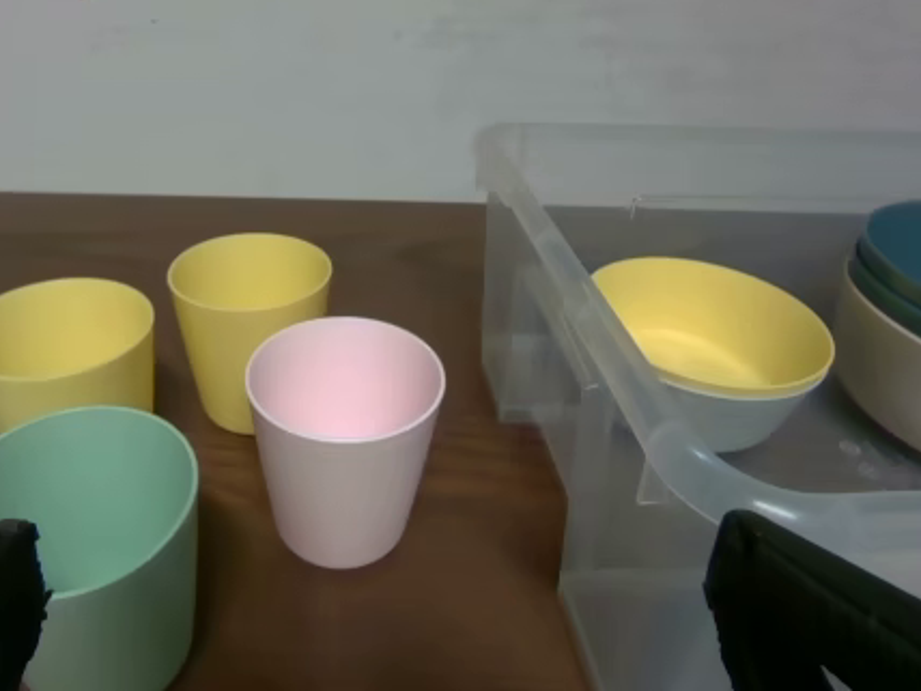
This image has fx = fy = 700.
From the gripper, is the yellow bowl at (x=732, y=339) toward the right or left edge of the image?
right

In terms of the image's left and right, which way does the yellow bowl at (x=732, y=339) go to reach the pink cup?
left

